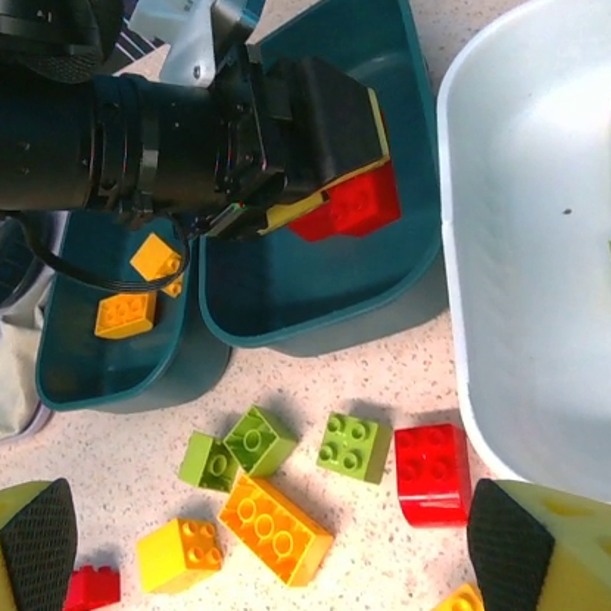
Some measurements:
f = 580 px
> After rotating the frame by 180°, which direction from the light green lego seen at (258, 440), left or right, would you look to find the small green brick seen at (354, 451)?
[A] right
[B] left
[B]
> To separate the small green brick seen at (354, 451) from the light green lego seen at (258, 440) by inserting the gripper between them, on which side of the small green brick seen at (354, 451) does it enter in the image, right or left?
[A] left
[B] right
[A]
